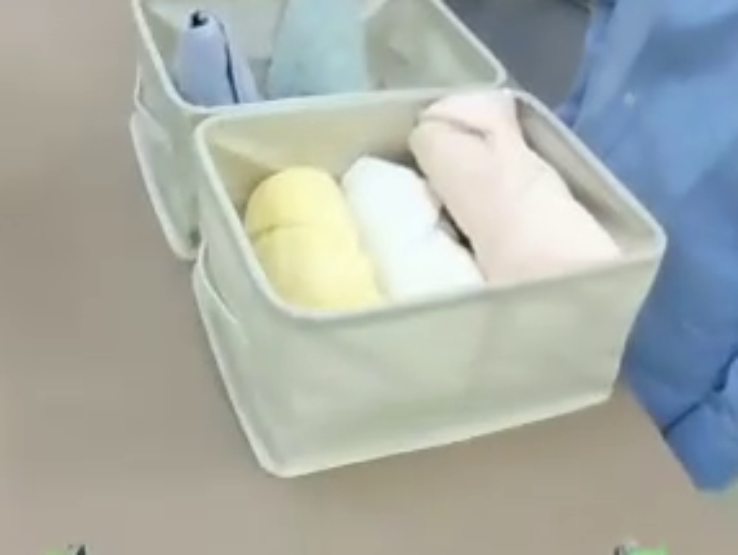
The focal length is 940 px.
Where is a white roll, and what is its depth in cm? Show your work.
Location: (406, 225)
Edges: (367, 249), (438, 214)
Size in pixels = √((438 - 367)² + (249 - 214)²) = 79 px
Actual size ≈ 6.0 cm
Distance from the camera = focal length · actual size / size in pixels = 940 · 6.0 / 79 = 71.4 cm
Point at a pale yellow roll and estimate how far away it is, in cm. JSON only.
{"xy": [310, 236], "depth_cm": 67.1}
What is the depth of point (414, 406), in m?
0.599
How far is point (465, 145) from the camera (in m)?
0.669
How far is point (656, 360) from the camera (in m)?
0.836
